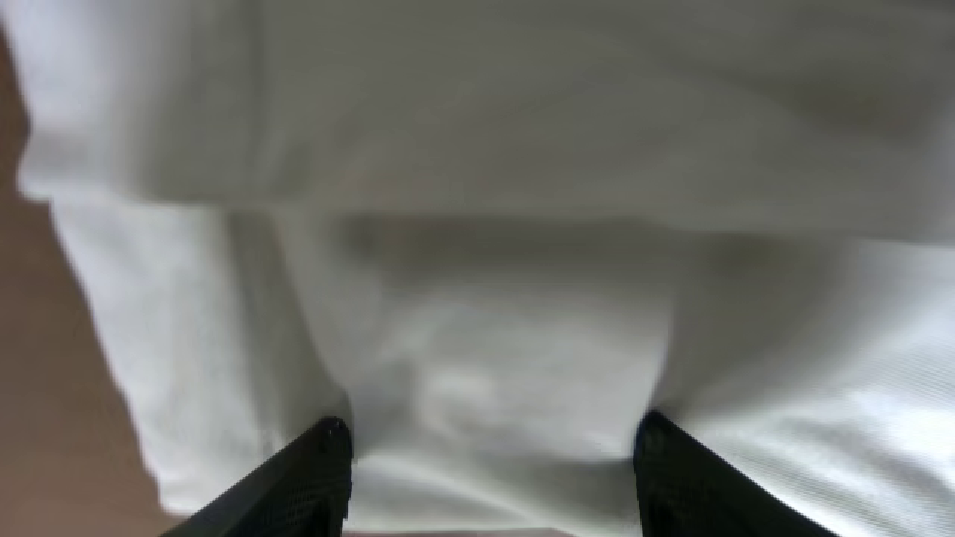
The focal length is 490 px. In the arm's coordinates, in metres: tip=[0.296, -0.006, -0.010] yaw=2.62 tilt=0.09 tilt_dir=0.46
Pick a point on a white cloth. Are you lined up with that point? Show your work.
White cloth: at (475, 224)
Spot straight below the gripper: (478, 420)
Offset right in the image ≈ -0.001 m
Offset up in the image ≈ 0.042 m
Image right, in the arm's axes = (cos(yaw), sin(yaw)) = (cos(2.62), sin(2.62)) = (-0.867, 0.498)
Image up, in the arm's axes = (-sin(yaw), cos(yaw)) = (-0.498, -0.867)
Move = offset right * image right + offset up * image up = -0.001 * (-0.867, 0.498) + 0.042 * (-0.498, -0.867) = (-0.020, -0.037) m
New position = tip + move = (0.296, -0.006) + (-0.020, -0.037) = (0.276, -0.043) m
Distance to move = sqrt((-0.020)^2 + (-0.037)^2) = 0.042 m
Lined up (within 0.02 m)? 0.042 >= 0.02, so no
